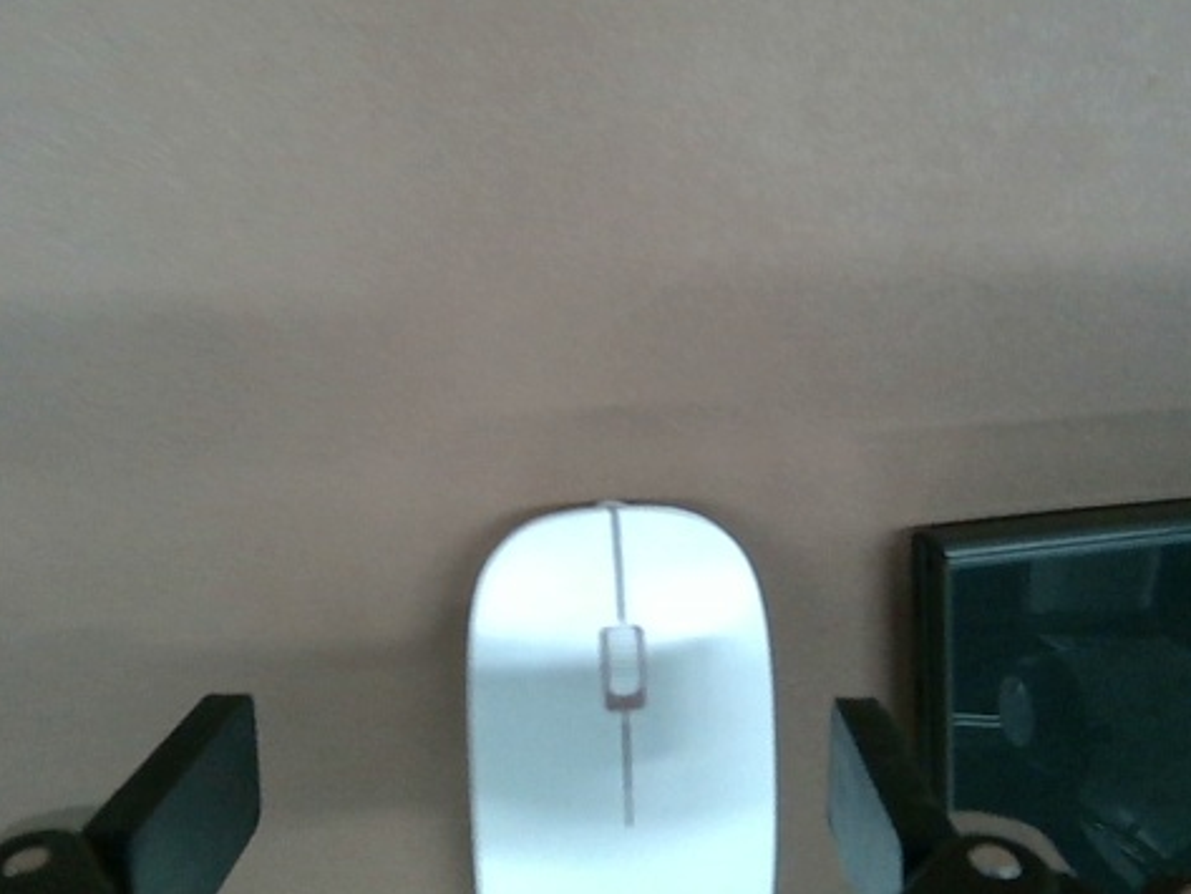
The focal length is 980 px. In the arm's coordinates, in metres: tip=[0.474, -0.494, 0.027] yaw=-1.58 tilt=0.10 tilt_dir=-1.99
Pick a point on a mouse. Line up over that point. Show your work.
Mouse: pixel (623, 688)
Spot straight below the gripper: (541, 727)
Offset right in the image ≈ 0.015 m
Offset up in the image ≈ 0.006 m
Image right, in the arm's axes = (cos(yaw), sin(yaw)) = (cos(-1.58), sin(-1.58)) = (-0.009, -1.000)
Image up, in the arm's axes = (-sin(yaw), cos(yaw)) = (1.000, -0.009)
Move = offset right * image right + offset up * image up = 0.015 * (-0.009, -1.000) + 0.006 * (1.000, -0.009) = (0.006, -0.015) m
Goal = tip + move = (0.474, -0.494) + (0.006, -0.015) = (0.480, -0.509) m
Distance to move = sqrt(0.006^2 + (-0.015)^2) = 0.016 m
Lined up to begin with (within 0.02 m)? 0.016 < 0.02, so yes
